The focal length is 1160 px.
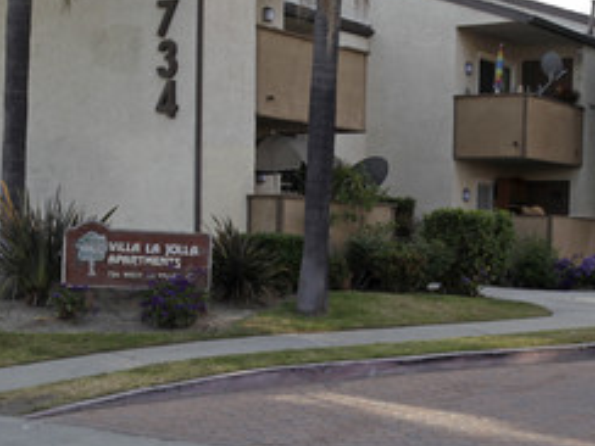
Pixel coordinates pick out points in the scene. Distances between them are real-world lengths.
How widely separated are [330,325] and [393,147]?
11.3 meters

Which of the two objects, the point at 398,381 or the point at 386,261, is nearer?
the point at 398,381

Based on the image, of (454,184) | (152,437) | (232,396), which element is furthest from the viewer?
(454,184)

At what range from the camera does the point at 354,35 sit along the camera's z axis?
24321 mm

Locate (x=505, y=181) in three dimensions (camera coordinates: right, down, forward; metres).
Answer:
(4.80, -0.96, 26.68)

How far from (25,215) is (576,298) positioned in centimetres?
1005

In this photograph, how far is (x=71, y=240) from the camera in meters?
13.9

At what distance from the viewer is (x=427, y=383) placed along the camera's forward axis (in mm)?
10859

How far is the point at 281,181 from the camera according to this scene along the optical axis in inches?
836

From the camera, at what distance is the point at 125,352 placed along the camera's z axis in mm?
12272

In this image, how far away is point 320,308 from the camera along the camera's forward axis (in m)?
14.9

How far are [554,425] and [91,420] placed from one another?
3.55 metres

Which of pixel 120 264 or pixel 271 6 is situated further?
pixel 271 6

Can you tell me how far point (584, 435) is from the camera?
8489mm

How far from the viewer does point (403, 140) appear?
24.9 m

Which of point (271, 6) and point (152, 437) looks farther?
point (271, 6)

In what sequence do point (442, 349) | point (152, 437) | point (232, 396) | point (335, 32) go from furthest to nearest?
1. point (335, 32)
2. point (442, 349)
3. point (232, 396)
4. point (152, 437)

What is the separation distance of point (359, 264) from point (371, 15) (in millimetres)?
9387

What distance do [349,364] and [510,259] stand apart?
11.6 m

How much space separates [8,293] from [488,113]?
39.6 ft

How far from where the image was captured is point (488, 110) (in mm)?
23820

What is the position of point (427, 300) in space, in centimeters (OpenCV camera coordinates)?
(191, 113, 1709)

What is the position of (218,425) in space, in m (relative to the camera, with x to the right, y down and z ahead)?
(-0.60, 1.53, 8.94)
